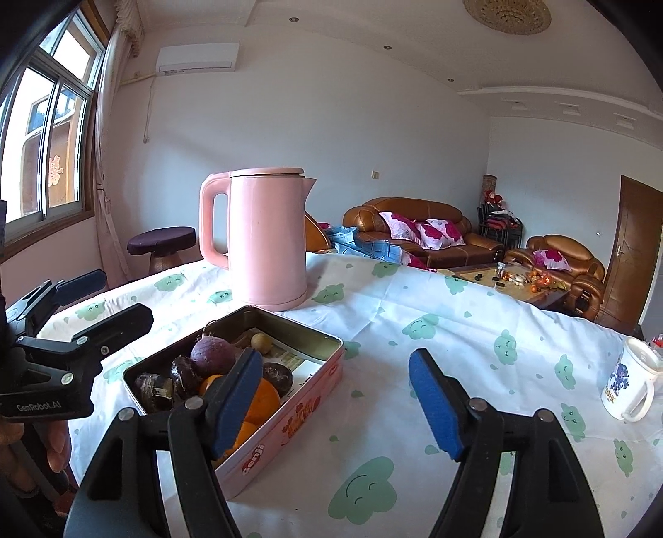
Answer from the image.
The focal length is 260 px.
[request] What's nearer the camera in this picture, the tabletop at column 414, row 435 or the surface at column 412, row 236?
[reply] The tabletop at column 414, row 435
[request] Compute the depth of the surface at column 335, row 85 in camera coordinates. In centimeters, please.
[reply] 218.0 centimeters
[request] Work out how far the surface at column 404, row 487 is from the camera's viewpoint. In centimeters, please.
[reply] 15.1 centimeters
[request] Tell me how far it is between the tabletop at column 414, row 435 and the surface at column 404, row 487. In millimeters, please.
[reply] 59 millimeters
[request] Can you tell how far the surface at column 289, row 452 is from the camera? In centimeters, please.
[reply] 18.2 centimeters
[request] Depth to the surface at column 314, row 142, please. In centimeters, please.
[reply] 237.1 centimeters
